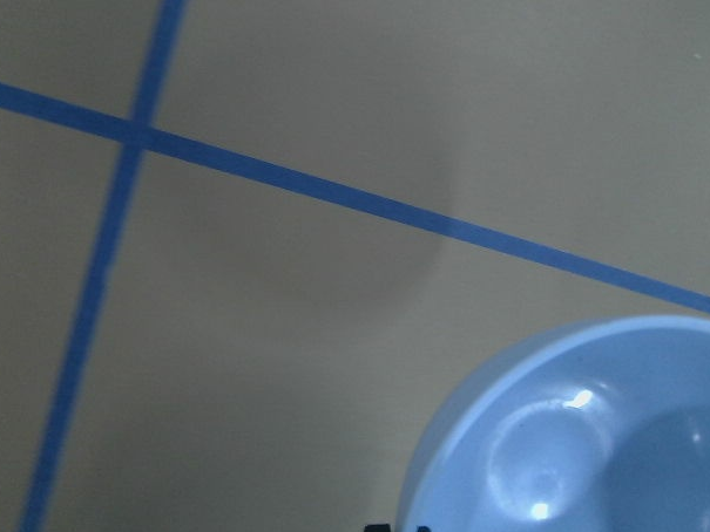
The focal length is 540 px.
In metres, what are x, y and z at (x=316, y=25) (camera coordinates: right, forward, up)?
(-0.018, 0.249, 0.110)

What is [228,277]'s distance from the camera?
0.26 meters

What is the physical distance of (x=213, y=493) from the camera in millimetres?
277

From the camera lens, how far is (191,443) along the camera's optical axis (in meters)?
0.27

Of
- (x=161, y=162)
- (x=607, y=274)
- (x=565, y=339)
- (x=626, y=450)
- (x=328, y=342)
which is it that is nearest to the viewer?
(x=565, y=339)

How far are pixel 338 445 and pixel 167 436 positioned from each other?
0.09 metres

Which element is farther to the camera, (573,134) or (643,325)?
(573,134)

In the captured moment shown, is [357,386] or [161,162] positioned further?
[357,386]

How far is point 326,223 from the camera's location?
0.27 meters

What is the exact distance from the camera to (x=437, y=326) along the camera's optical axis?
0.29 m

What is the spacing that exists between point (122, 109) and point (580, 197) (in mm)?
232

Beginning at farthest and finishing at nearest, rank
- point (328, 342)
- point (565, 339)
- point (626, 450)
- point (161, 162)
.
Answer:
point (328, 342) > point (161, 162) > point (626, 450) > point (565, 339)

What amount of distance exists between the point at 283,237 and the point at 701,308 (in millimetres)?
252

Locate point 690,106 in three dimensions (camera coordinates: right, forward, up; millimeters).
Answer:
(185, 298, 88)

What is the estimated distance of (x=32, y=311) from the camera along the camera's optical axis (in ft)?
0.80

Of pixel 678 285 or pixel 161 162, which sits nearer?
pixel 161 162

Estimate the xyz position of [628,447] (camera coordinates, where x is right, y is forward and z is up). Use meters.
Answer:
(0.101, 0.201, -0.067)

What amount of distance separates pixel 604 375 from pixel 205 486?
19.7 cm

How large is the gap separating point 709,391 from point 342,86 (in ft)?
0.64

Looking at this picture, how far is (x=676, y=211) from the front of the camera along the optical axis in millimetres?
308

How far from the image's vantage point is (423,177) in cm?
27.2

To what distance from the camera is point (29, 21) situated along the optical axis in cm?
22.4

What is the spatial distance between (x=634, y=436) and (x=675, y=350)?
3.8cm
